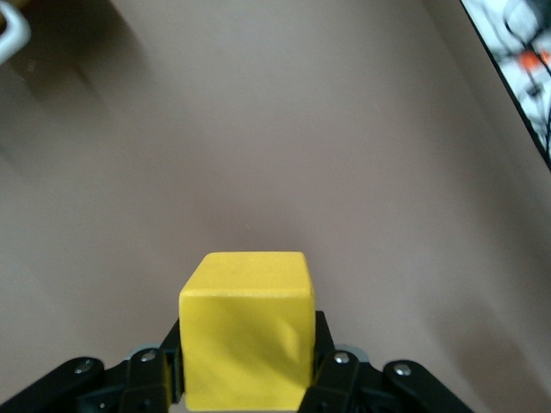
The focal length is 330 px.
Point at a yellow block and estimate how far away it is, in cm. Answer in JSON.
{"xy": [247, 309], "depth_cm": 12.2}
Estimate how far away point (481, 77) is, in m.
0.463
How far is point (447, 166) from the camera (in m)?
0.486
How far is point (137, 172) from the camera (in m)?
0.496
